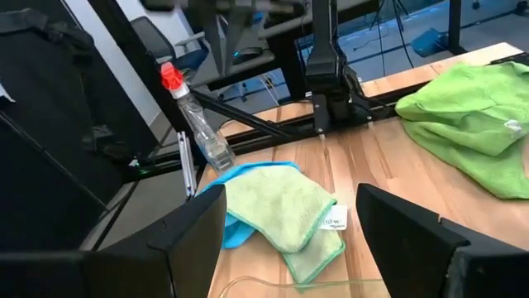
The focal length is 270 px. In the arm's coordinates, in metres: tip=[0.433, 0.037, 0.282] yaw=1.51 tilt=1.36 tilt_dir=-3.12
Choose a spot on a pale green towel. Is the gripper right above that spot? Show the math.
Pale green towel: pixel (284, 206)
Going straight down, the gripper lands: below the image
Error right in the image ≈ -0.067 m
Error up in the image ≈ 0.218 m
Image right, in the arm's axes = (cos(yaw), sin(yaw)) = (cos(1.51), sin(1.51)) = (0.061, 0.998)
Image up, in the arm's axes = (-sin(yaw), cos(yaw)) = (-0.998, 0.061)
Move = error right * image right + error up * image up = -0.067 * (0.061, 0.998) + 0.218 * (-0.998, 0.061) = (-0.222, -0.054) m
New position = tip + move = (0.433, 0.037) + (-0.222, -0.054) = (0.211, -0.017) m
Length of the move = sqrt((-0.222)^2 + (-0.054)^2) = 0.228 m
Lined up (within 0.02 m)? 0.228 >= 0.02, so no
